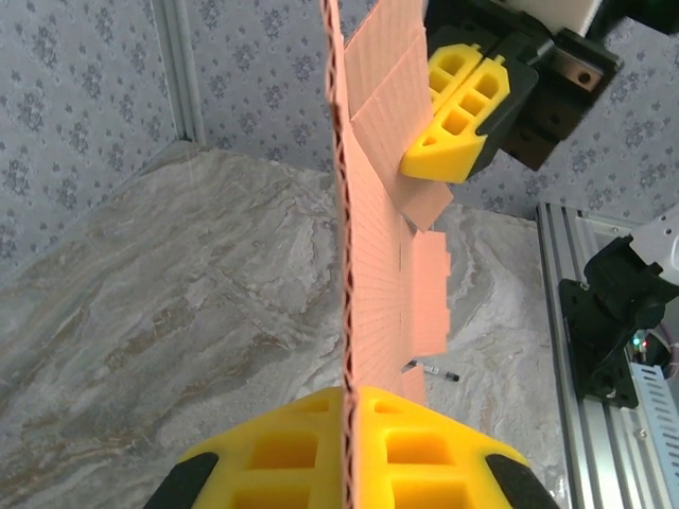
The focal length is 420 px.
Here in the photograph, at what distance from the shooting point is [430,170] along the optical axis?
0.202 meters

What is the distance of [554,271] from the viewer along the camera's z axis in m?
0.653

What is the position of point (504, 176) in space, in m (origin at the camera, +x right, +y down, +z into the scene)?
(0.301, -0.148, 0.782)

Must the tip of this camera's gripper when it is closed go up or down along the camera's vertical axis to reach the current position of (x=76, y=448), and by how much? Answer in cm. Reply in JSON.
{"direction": "down", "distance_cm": 15.3}

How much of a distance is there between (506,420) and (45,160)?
0.690 metres

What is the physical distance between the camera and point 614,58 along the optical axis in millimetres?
190

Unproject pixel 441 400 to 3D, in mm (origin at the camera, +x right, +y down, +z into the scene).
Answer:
(111, 166, 475)

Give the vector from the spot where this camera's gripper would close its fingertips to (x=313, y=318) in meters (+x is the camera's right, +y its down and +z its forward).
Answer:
(-0.042, 0.048, 0.452)

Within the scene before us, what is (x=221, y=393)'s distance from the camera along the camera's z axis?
1.496 ft

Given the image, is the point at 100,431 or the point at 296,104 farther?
the point at 296,104

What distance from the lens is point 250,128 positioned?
0.861 meters

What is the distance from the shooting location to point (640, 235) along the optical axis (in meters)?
0.457

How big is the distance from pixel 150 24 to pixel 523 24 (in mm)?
723

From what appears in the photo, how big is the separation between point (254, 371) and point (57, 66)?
49.4 centimetres

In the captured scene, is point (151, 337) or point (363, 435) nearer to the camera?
point (363, 435)

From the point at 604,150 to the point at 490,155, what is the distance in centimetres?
62.0

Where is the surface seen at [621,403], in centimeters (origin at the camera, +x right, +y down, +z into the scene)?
(32.6, 17.5, 48.5)

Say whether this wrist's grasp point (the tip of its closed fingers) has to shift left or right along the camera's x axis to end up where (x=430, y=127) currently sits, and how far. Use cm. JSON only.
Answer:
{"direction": "right", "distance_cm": 3.9}

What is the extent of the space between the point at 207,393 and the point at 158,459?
77mm

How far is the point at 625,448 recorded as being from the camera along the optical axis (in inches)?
17.87

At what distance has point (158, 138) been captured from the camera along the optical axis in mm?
810

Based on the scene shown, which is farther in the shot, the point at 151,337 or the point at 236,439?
the point at 151,337

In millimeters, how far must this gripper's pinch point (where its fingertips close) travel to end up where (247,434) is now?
30

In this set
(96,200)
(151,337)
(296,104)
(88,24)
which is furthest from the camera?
(296,104)

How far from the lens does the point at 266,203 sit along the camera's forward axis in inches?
28.03

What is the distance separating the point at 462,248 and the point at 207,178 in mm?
461

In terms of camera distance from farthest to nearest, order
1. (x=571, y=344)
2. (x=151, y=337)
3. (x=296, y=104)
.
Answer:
(x=296, y=104), (x=571, y=344), (x=151, y=337)
